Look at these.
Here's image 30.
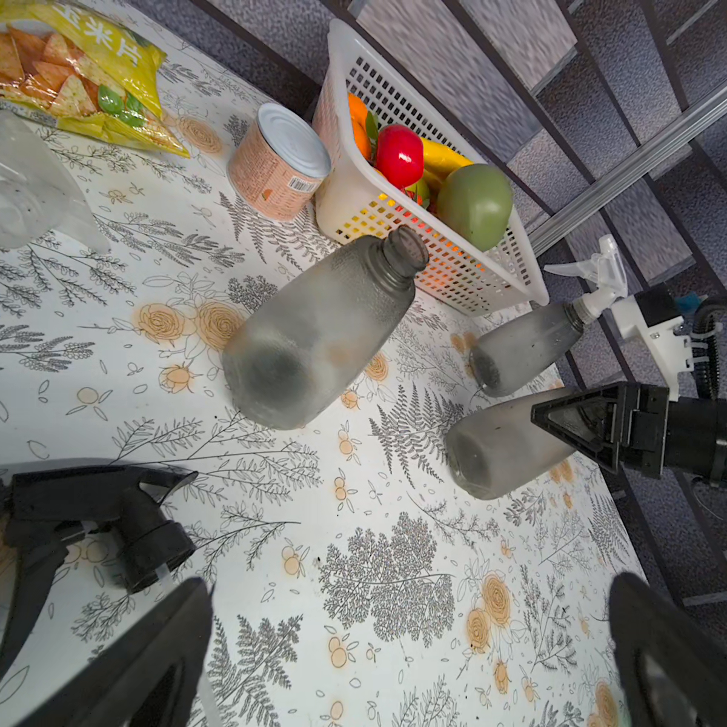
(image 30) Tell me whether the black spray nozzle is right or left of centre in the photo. left
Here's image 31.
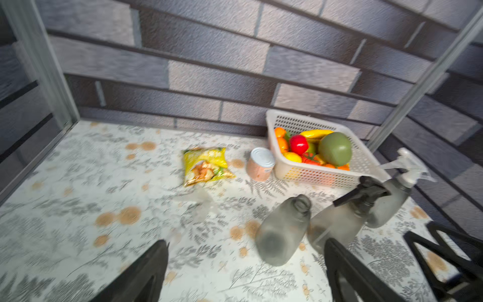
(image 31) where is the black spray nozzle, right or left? right
